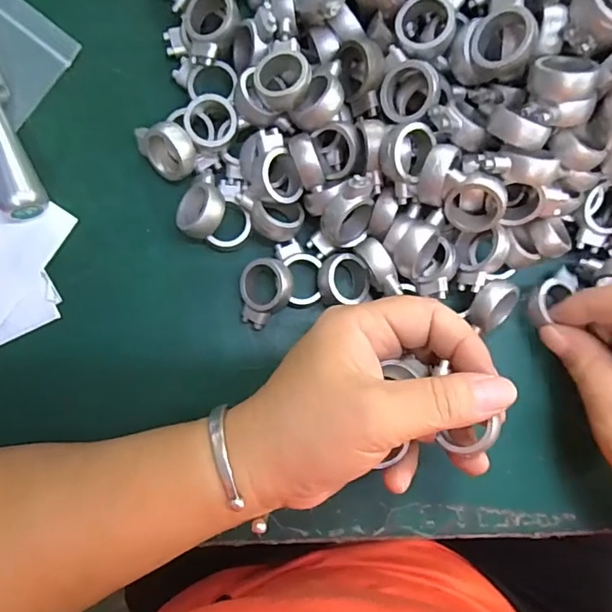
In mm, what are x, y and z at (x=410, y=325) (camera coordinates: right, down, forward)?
(42, 9, 208)

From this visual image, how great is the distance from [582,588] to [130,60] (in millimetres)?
451

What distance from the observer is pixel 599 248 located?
26.5cm

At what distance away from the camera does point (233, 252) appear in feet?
0.868

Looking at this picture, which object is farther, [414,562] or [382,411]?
[414,562]

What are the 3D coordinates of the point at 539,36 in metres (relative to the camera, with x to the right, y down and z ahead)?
(0.101, -0.116, 0.239)

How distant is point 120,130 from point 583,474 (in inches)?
11.82

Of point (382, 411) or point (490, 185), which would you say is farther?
point (490, 185)

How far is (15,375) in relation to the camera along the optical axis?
26.4cm

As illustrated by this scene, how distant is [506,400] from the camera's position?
7.57 inches

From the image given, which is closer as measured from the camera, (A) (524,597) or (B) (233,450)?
(B) (233,450)

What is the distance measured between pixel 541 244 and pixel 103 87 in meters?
0.233

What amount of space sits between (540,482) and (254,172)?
21.4 centimetres

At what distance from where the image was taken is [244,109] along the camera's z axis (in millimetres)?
254

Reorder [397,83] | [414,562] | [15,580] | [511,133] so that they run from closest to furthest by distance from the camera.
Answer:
1. [15,580]
2. [511,133]
3. [397,83]
4. [414,562]

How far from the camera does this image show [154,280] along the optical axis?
0.859 ft

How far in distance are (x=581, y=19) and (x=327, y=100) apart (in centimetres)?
10.5

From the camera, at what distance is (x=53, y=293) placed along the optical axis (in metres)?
0.257

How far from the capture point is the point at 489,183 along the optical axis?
0.767 ft

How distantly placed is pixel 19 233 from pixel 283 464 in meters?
0.180

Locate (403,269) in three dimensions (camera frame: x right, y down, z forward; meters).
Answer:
(0.046, -0.016, 0.246)

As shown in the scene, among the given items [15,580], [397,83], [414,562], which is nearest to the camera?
[15,580]

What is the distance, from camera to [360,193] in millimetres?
243
